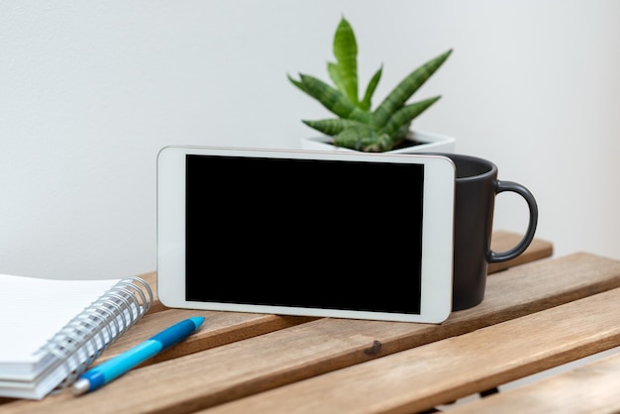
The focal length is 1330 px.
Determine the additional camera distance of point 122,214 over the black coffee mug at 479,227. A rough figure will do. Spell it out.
sixteen centimetres
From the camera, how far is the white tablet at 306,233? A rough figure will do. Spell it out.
eighty-six centimetres
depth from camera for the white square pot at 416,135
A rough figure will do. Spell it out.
one hundred four centimetres
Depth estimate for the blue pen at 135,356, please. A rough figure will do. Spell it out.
eighty centimetres
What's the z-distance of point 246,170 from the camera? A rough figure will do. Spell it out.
eighty-seven centimetres
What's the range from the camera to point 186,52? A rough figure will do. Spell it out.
one hundred four centimetres
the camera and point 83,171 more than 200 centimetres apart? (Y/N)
N
